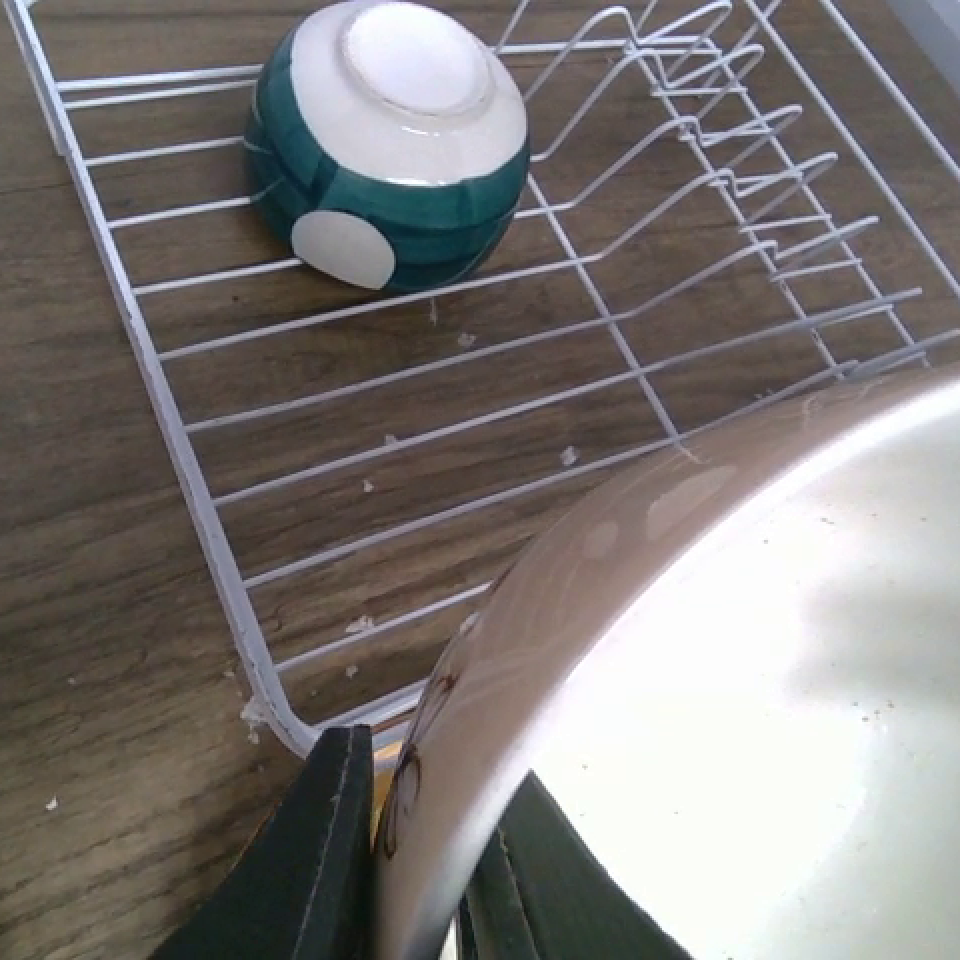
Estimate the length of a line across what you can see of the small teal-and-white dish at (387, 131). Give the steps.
Real size: about 10.6 cm
Opposite edges: (252, 99), (521, 189)
Size in the image = sqrt((521 - 252)^2 + (189 - 99)^2) = 284 px
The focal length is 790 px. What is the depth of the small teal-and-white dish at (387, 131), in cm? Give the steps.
Depth = focal length * real size / size in the image = 790 * 10.6 / 284 = 29.5 cm
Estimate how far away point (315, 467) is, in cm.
29.5
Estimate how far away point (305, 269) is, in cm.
33.0
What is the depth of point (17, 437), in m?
0.267
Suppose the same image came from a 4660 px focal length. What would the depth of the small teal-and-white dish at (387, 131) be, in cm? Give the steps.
Depth = focal length * real size / size in the image = 4660 * 10.6 / 284 = 173.9 cm
